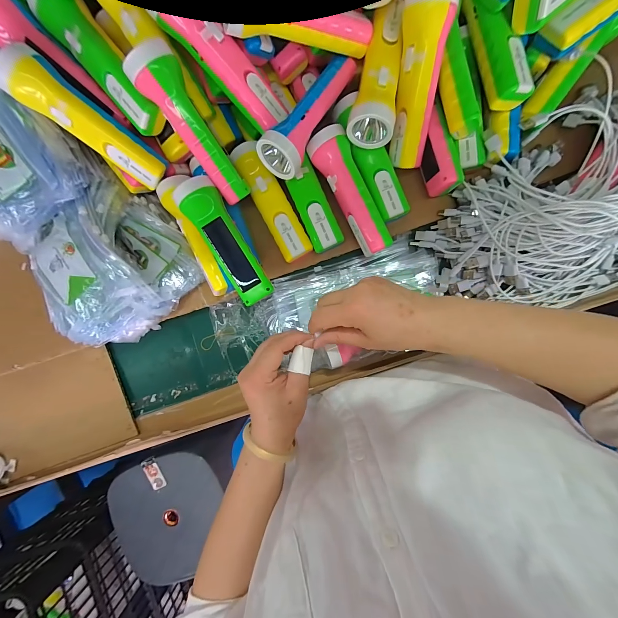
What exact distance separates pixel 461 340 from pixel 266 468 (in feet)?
0.779

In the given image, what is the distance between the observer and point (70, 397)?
0.518 meters

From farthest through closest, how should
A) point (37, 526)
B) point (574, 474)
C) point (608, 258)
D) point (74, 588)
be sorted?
point (37, 526) → point (74, 588) → point (608, 258) → point (574, 474)

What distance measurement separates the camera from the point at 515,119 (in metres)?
0.332

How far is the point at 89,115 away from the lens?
30.4cm

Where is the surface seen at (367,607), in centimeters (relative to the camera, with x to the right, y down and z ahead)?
(3.5, 18.3, 16.8)

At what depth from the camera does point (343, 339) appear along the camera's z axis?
0.296 metres

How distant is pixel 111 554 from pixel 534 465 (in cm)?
106.8

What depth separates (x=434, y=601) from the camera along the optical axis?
0.526 ft

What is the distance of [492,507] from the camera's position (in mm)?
172

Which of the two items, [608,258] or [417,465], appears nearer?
[417,465]

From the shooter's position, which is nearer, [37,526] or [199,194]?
[199,194]

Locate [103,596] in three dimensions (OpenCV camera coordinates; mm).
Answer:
(-530, 743, 710)

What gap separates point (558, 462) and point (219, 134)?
18.71 inches

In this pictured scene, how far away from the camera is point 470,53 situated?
0.332 m

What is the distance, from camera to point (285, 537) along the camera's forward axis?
236 mm

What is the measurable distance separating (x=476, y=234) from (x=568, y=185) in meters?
0.125

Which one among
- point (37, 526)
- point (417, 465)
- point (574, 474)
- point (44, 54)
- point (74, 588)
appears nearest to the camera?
point (574, 474)

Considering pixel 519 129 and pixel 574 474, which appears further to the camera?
pixel 519 129

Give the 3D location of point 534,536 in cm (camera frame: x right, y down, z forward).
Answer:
(12.5, 12.6, 15.2)

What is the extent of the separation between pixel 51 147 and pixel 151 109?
130 mm

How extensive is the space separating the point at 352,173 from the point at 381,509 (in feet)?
1.141

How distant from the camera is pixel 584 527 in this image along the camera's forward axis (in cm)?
15.0
